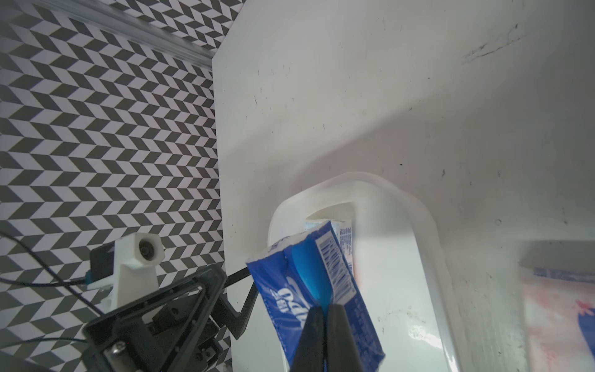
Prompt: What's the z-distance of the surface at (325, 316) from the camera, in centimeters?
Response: 8.8 cm.

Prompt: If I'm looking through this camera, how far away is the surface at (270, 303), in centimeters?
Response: 10.8 cm.

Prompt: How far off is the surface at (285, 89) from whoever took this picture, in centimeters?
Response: 30.4 cm.

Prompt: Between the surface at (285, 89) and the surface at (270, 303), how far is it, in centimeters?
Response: 27.6 cm.

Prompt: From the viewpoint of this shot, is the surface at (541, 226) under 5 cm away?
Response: No.

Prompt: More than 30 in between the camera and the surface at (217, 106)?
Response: No.

